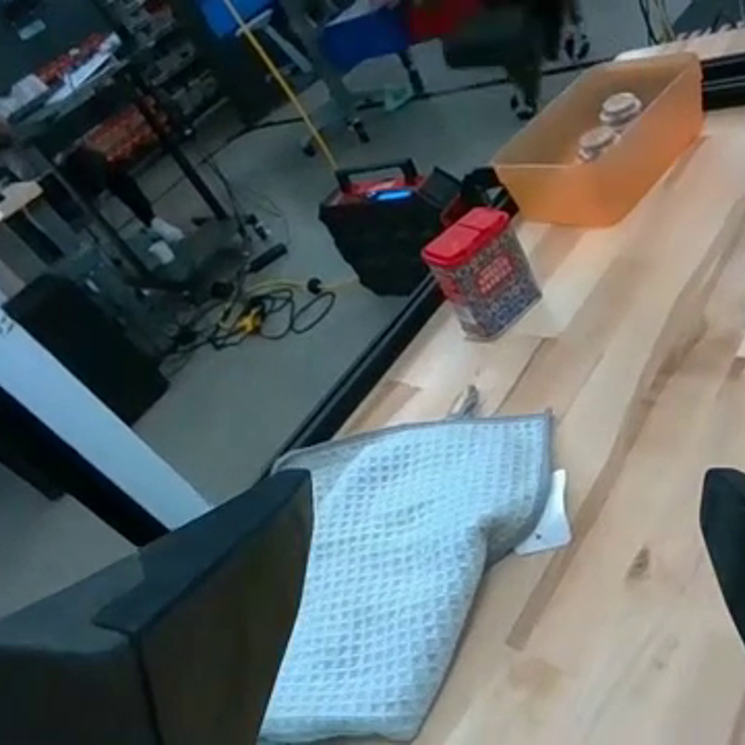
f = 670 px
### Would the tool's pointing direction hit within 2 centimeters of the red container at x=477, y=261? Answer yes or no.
no

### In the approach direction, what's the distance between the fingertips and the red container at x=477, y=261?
Something like 41.6 centimeters.

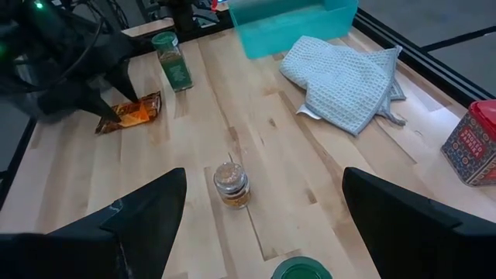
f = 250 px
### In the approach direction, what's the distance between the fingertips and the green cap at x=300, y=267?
Something like 3.8 centimeters.

